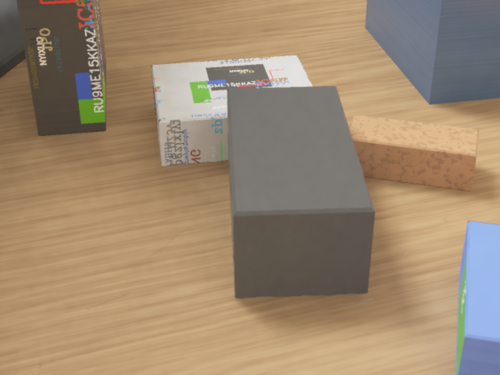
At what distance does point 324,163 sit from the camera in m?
0.350

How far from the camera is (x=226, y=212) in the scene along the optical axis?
39.6 cm

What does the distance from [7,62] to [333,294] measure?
291 mm

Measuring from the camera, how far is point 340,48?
0.563 m

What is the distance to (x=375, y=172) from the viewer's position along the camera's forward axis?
419 millimetres

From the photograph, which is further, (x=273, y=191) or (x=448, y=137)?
(x=448, y=137)

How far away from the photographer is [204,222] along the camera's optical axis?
39.0 cm

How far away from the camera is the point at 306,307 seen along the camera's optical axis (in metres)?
0.338

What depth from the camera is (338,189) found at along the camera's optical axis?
13.11 inches

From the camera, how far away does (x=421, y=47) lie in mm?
494

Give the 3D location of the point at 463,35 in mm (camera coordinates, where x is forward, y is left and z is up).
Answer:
(471, -121, 86)

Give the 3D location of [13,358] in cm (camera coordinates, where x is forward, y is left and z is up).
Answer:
(31.4, 8.9, -6.5)

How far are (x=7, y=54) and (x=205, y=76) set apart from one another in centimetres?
15.0

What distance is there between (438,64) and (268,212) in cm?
20.4

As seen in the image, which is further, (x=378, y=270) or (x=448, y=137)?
(x=448, y=137)

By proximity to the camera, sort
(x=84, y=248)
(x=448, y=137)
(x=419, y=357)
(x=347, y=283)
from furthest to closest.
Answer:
(x=448, y=137) > (x=84, y=248) > (x=347, y=283) > (x=419, y=357)

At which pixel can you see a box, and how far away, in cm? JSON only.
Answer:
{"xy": [416, 151], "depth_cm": 40.7}

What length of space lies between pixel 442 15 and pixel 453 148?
96mm
